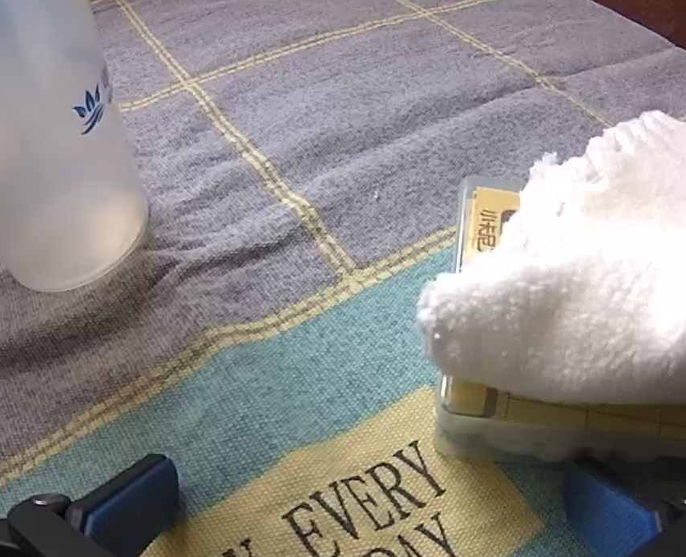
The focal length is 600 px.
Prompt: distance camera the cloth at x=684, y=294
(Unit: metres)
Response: 0.101

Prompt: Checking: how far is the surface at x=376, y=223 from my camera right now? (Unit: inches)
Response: 8.5

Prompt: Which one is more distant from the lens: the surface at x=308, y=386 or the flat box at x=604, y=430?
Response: surface at x=308, y=386

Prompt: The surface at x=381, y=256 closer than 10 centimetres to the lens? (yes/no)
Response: no

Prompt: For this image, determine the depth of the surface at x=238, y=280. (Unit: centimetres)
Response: 19.8

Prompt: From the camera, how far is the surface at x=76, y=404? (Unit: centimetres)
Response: 16.8

